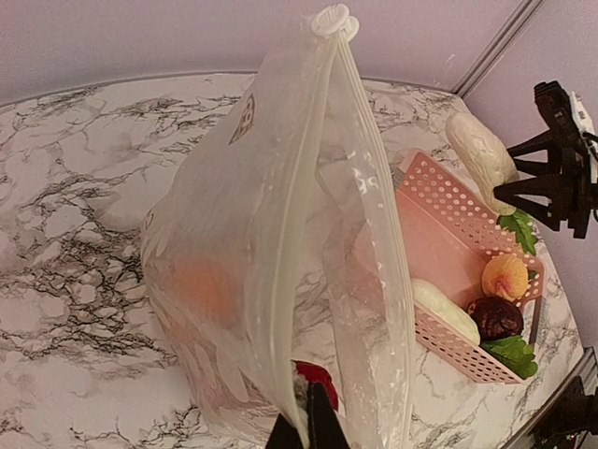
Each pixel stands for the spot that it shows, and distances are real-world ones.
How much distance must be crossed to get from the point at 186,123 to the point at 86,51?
22.4 cm

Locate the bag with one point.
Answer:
(253, 235)

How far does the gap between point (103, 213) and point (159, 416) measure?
23.4cm

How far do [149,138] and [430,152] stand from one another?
0.47 metres

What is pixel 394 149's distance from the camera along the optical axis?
1.688 ft

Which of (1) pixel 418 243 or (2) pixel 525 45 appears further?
(2) pixel 525 45

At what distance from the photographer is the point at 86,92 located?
38.6cm

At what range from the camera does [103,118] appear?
14.79 inches

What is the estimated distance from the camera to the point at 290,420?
7.0cm

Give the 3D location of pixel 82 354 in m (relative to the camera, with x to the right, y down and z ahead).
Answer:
(-0.227, 0.127, 0.251)

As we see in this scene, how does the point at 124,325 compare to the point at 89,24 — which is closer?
the point at 124,325

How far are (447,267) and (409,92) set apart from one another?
0.41 m

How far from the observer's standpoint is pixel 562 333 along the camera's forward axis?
0.46 m

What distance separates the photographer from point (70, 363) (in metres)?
0.24

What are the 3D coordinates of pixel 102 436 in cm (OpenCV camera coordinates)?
(-20.0, 20.2, 22.1)

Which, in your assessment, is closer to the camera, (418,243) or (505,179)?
(505,179)

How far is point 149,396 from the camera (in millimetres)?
257

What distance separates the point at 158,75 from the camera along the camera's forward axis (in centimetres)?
44.5
